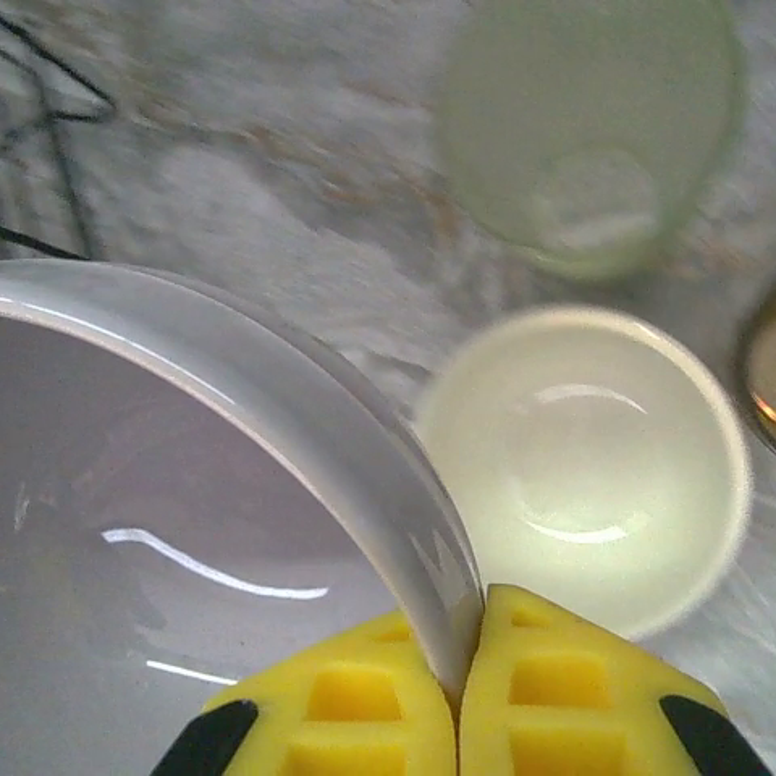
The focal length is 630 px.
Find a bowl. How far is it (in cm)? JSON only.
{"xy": [584, 443], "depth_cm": 27.2}
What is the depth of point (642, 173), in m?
0.157
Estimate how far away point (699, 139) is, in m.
0.152
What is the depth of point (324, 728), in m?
0.059
